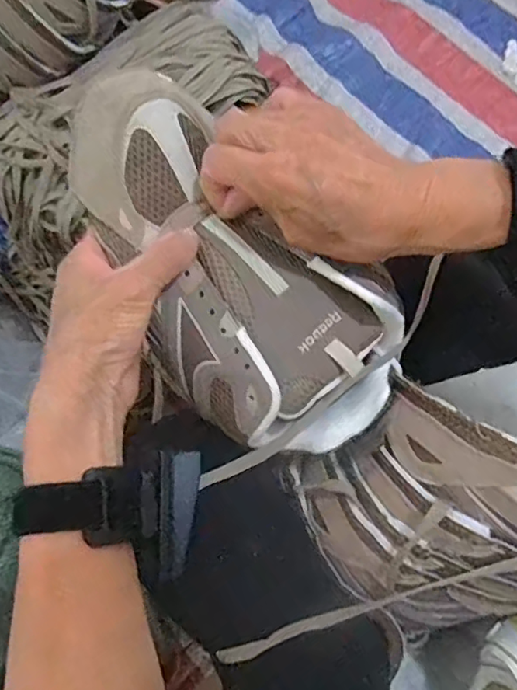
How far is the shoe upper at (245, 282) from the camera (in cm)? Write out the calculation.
Edges: (73, 119), (358, 373)
Real span ≈ 22.3 cm
Span in the image = √((358 − 73)² + (373 − 119)²) = 382 px
Focal length ≈ 550 px
Distance from the camera = focal length × real span ÷ span in the image = 550 × 22.3 ÷ 382 = 32.1 cm
